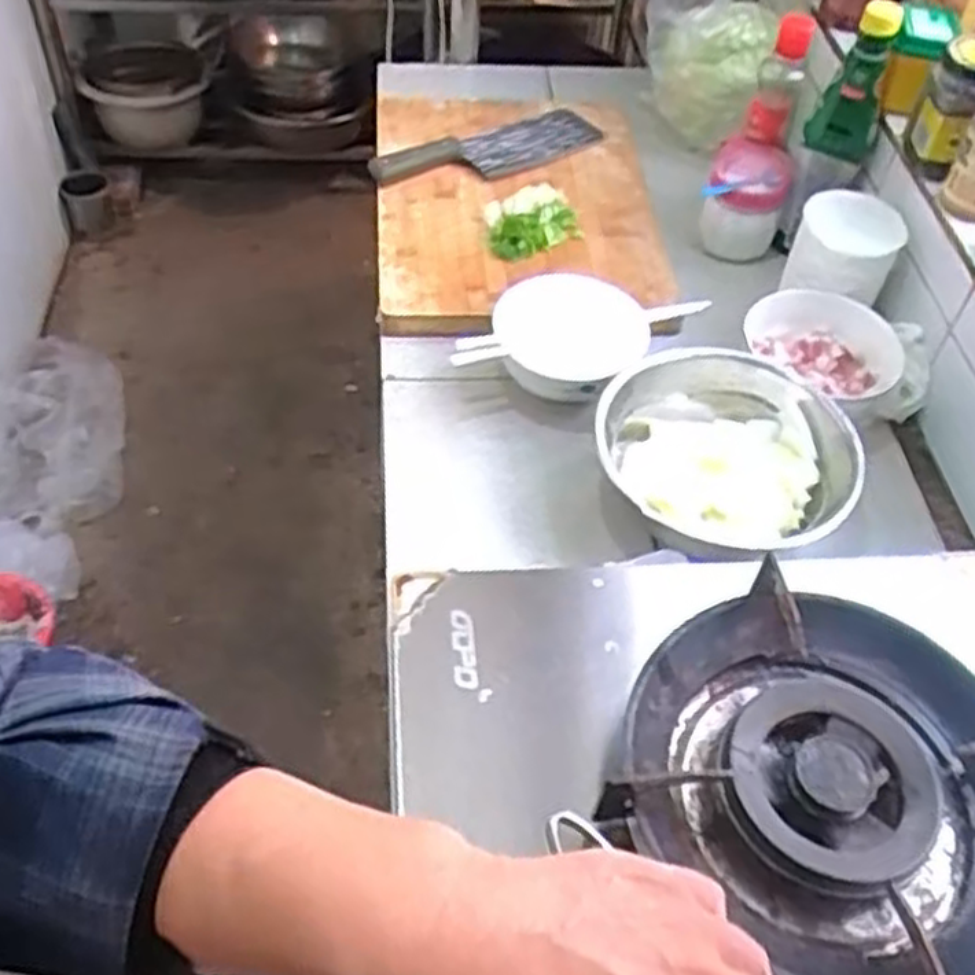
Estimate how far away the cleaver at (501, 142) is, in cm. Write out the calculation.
Endpoints: (375, 182), (595, 126)
Physical span: about 24.9 cm
Apparent span = sqrt((595 - 375)^2 + (182 - 126)^2) = 227 px
Focal length: about 990 px
Distance = focal length * physical span / apparent span = 990 * 24.9 / 227 = 108.6 cm
